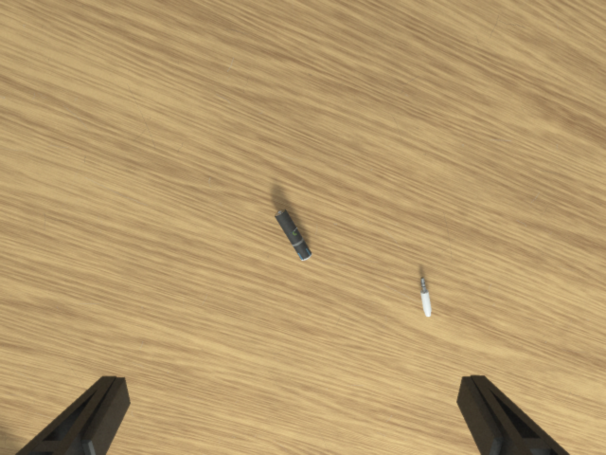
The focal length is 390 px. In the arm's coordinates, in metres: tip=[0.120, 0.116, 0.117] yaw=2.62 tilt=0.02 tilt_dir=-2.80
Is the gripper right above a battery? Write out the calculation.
Battery: pixel (293, 234)
Where the gripper would land: (292, 177)
Error right in the image ≈ 0.001 m
Error up in the image ≈ -0.043 m
Image right, in the arm's axes = (cos(yaw), sin(yaw)) = (cos(2.62), sin(2.62)) = (-0.867, 0.498)
Image up, in the arm's axes = (-sin(yaw), cos(yaw)) = (-0.498, -0.867)
Move = error right · image right + error up · image up = 0.001 · (-0.867, 0.498) + (-0.043) · (-0.498, -0.867) = (0.021, 0.038) m
Target = tip + move = (0.120, 0.116) + (0.021, 0.038) = (0.141, 0.154) m
Distance to move = √(0.021² + 0.038²) = 0.043 m
Lined up (within 0.02 m)? 0.043 ≥ 0.02, so no
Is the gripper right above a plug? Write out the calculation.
Plug: pixel (425, 298)
Where the gripper would land: (292, 177)
Error right in the image ≈ 0.115 m
Error up in the image ≈ -0.104 m
Image right, in the arm's axes = (cos(yaw), sin(yaw)) = (cos(2.62), sin(2.62)) = (-0.867, 0.498)
Image up, in the arm's axes = (-sin(yaw), cos(yaw)) = (-0.498, -0.867)
Move = error right · image right + error up · image up = 0.115 · (-0.867, 0.498) + (-0.104) · (-0.498, -0.867) = (-0.048, 0.147) m
Target = tip + move = (0.120, 0.116) + (-0.048, 0.147) = (0.072, 0.263) m
Distance to move = √((-0.048)² + 0.147²) = 0.155 m
Lined up (within 0.02 m)? 0.155 ≥ 0.02, so no
